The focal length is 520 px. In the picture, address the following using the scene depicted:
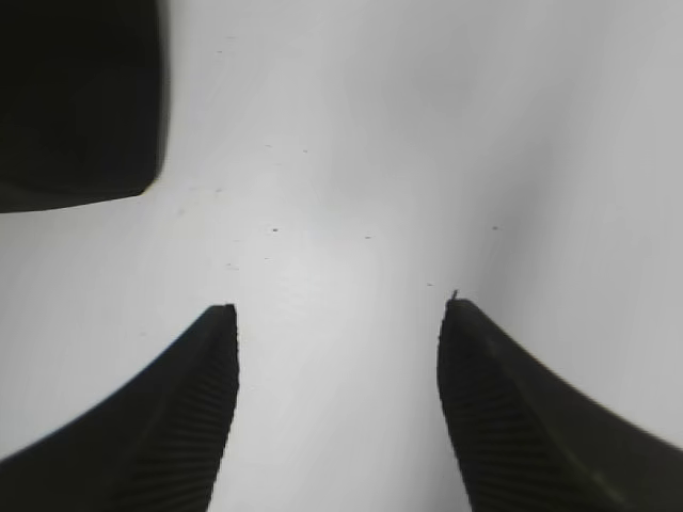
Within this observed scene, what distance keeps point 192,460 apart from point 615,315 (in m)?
0.282

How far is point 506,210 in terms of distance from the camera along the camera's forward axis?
294 millimetres

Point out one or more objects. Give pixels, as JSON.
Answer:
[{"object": "bag", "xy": [75, 96]}]

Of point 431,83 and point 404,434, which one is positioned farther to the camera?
point 404,434

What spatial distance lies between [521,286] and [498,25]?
0.144 metres

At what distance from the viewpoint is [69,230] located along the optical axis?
1.026 ft

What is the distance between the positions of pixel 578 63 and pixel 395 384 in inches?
8.19

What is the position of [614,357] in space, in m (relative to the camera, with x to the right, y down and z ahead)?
(0.158, 0.071, 0.309)

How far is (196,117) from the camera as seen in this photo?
294 mm

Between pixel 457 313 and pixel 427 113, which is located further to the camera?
pixel 427 113

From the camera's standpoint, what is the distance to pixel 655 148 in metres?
0.283

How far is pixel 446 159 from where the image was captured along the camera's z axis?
29.0 cm

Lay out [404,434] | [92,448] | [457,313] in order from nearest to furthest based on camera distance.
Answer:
[92,448], [457,313], [404,434]

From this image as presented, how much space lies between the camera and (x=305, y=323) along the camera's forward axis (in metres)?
0.316

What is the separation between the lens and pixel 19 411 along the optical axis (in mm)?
341

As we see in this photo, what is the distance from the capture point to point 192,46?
0.940 ft

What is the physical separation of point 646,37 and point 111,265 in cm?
32.1

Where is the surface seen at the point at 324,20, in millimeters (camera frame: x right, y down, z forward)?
(-10, -115, 279)
